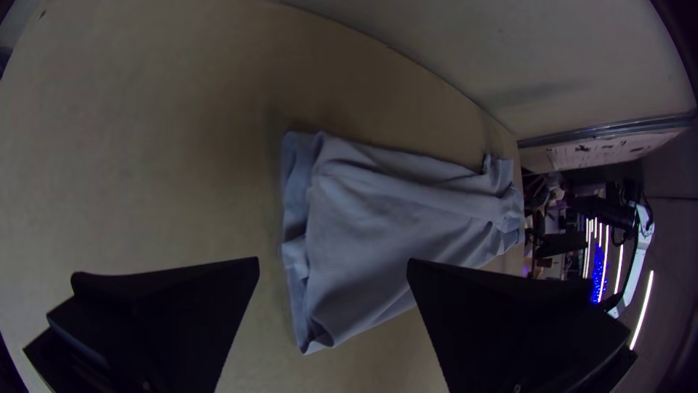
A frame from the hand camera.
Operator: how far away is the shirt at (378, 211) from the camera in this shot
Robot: about 0.261 meters
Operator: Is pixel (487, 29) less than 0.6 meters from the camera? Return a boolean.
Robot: true
